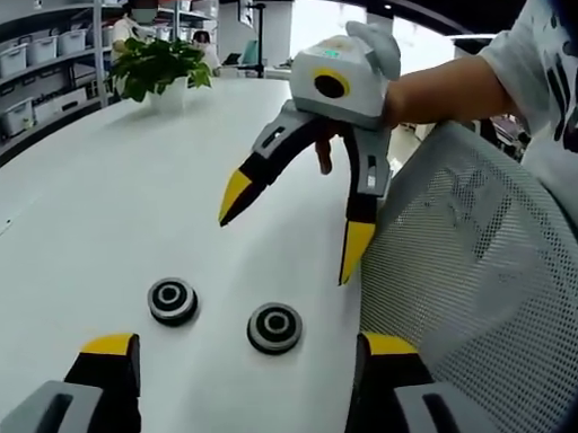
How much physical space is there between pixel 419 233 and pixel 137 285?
1.009 ft

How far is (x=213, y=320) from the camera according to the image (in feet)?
0.607

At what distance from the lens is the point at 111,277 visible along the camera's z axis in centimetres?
19.4

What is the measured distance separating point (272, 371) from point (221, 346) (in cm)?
4.6

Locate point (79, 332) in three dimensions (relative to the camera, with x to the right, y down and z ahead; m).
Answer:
(-0.191, 0.107, 0.138)

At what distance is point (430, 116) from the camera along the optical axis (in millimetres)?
246

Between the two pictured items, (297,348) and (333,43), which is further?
(297,348)

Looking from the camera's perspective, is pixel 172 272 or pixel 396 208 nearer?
pixel 172 272

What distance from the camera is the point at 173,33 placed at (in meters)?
2.322

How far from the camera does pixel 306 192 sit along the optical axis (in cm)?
36.5

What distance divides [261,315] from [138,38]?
90.2cm

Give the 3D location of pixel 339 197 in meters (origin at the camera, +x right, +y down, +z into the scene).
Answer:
(0.078, -0.029, 0.365)

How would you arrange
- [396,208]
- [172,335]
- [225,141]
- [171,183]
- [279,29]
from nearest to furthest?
1. [172,335]
2. [396,208]
3. [171,183]
4. [225,141]
5. [279,29]

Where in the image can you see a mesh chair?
(466,292)

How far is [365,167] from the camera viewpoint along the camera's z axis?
18.1 centimetres

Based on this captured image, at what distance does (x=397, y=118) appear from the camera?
22.3cm

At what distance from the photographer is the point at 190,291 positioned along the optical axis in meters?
0.185

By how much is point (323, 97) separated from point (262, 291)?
0.582 ft
